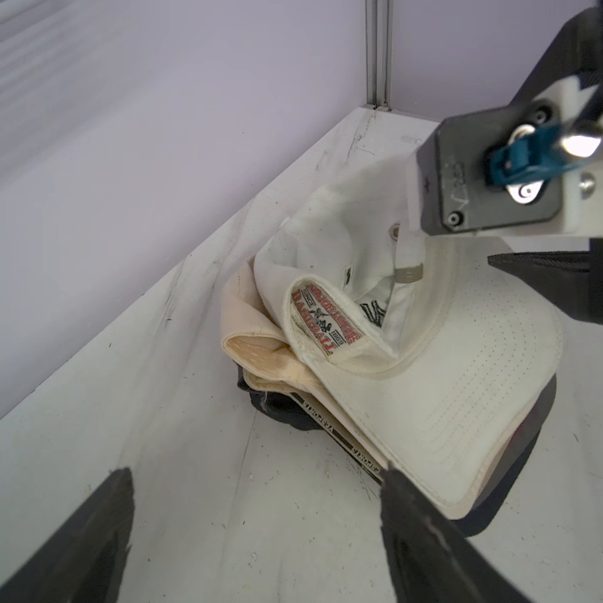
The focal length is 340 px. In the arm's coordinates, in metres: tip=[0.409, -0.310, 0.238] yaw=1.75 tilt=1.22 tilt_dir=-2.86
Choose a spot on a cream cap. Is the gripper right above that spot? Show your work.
Cream cap: at (255, 344)
Where the gripper would land: (336, 571)
Offset right in the picture: about -0.019 m
Offset up in the picture: about 0.088 m
Picture right, in the arm's axes = (cos(yaw), sin(yaw)) = (cos(1.75), sin(1.75)) = (-0.178, 0.984)
Picture up, in the arm's axes = (-sin(yaw), cos(yaw)) = (-0.984, -0.178)
Move = offset right * picture right + offset up * picture up = -0.019 * (-0.178, 0.984) + 0.088 * (-0.984, -0.178) = (-0.083, -0.034) m
Goal = tip + move = (0.409, -0.310) + (-0.083, -0.034) = (0.326, -0.344) m
Length of the move = sqrt((-0.083)^2 + (-0.034)^2) = 0.090 m
Lined up (within 0.02 m)? 0.090 >= 0.02, so no
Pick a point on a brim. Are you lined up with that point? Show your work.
Brim: at (454, 386)
Where the gripper would land: (336, 571)
Offset right in the picture: about 0.103 m
Offset up in the picture: about 0.091 m
Picture right, in the arm's axes = (cos(yaw), sin(yaw)) = (cos(1.75), sin(1.75)) = (-0.178, 0.984)
Picture up, in the arm's axes = (-sin(yaw), cos(yaw)) = (-0.984, -0.178)
Move = offset right * picture right + offset up * picture up = 0.103 * (-0.178, 0.984) + 0.091 * (-0.984, -0.178) = (-0.108, 0.085) m
Goal = tip + move = (0.409, -0.310) + (-0.108, 0.085) = (0.301, -0.225) m
Length of the move = sqrt((-0.108)^2 + 0.085^2) = 0.137 m
Lined up (within 0.02 m)? 0.137 >= 0.02, so no
